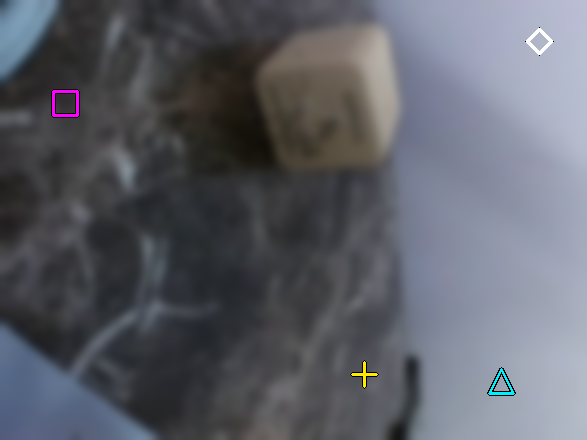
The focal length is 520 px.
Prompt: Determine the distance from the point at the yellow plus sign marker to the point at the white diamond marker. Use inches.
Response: 15.1 in

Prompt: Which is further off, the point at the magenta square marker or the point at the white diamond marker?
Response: The point at the white diamond marker

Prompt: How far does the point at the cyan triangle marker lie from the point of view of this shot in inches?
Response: 25.2 in

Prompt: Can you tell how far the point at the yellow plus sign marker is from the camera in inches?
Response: 16.7 in

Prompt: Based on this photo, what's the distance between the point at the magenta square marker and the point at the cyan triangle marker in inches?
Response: 26.0 in

